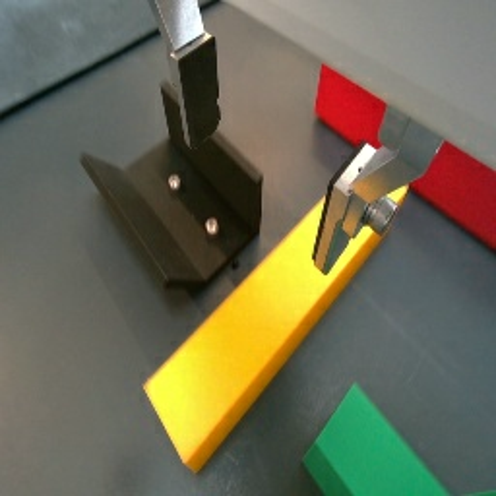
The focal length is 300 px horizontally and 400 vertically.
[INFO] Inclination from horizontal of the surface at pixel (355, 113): 89 degrees
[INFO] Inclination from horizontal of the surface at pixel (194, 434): 1 degree
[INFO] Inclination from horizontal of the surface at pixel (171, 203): 1 degree
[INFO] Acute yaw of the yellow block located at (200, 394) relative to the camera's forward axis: 48 degrees
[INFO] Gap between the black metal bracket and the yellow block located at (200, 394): 0.030 m
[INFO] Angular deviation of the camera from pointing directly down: 35 degrees
